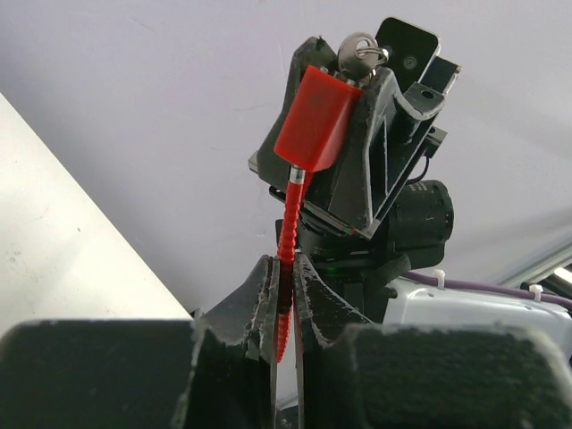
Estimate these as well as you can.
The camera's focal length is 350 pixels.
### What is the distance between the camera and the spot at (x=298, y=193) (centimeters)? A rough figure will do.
Approx. 12 centimeters.

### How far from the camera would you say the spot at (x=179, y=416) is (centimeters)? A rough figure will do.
Approx. 3 centimeters.

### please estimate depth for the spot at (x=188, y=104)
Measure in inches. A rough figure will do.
Approx. 19 inches.

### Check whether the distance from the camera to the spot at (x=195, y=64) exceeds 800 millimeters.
No.

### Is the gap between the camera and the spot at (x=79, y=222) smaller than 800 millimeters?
Yes.

